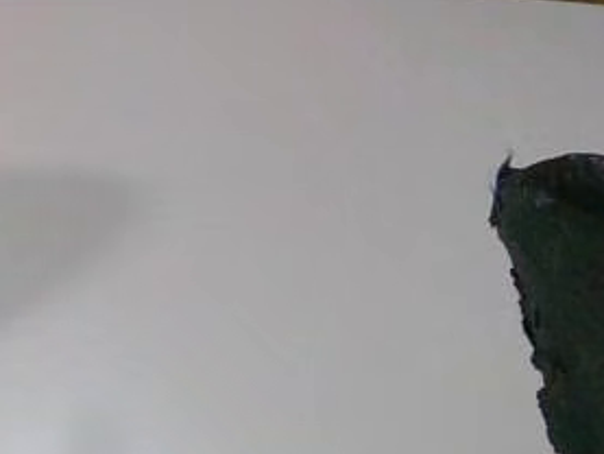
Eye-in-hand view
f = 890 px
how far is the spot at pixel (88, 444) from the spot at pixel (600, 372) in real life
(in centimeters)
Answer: 20.0
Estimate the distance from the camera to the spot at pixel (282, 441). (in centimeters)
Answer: 27.1
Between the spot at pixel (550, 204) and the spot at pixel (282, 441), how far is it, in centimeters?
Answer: 19.2
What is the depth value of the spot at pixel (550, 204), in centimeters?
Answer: 9.4
